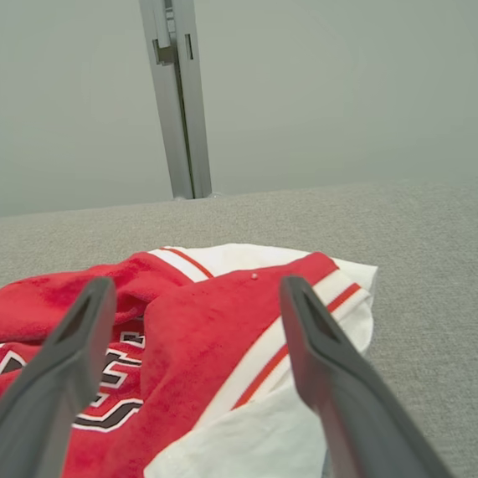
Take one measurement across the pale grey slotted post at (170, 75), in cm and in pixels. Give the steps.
Actual size ≈ 7.4 cm
Endpoints: (153, 77), (199, 72)
Apparent size = sqrt((199 - 153)^2 + (77 - 72)^2) = 46 px
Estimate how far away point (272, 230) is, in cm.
35.6
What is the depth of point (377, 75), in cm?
61.9
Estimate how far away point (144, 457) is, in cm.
16.8
